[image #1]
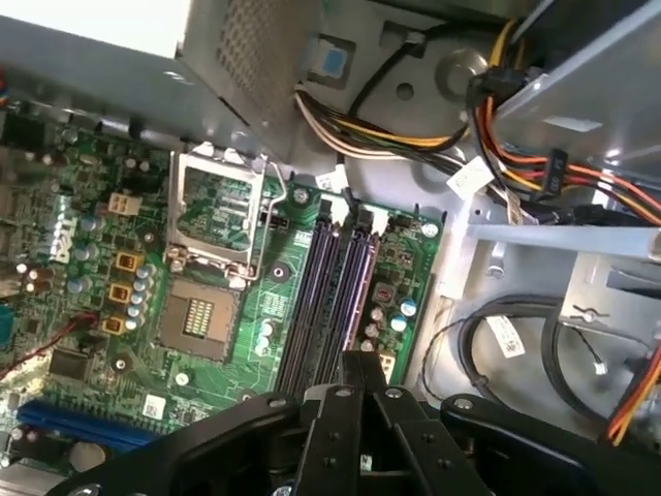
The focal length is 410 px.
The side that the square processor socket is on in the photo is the left.
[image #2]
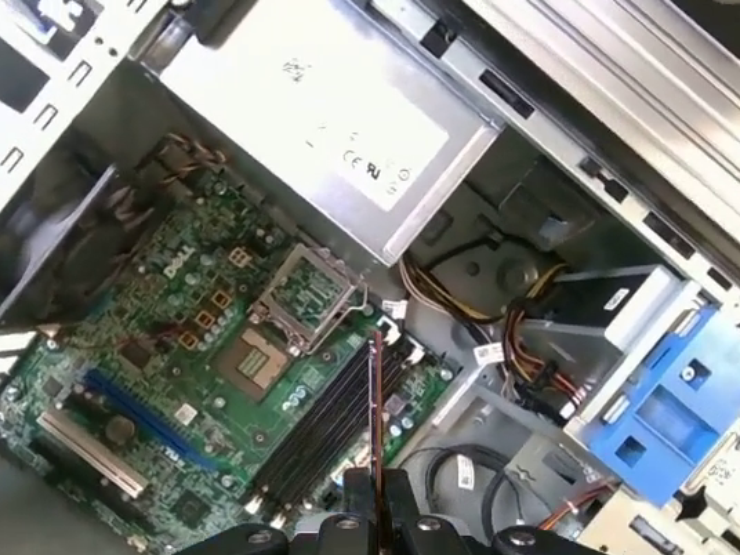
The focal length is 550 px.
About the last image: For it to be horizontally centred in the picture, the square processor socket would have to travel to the right.
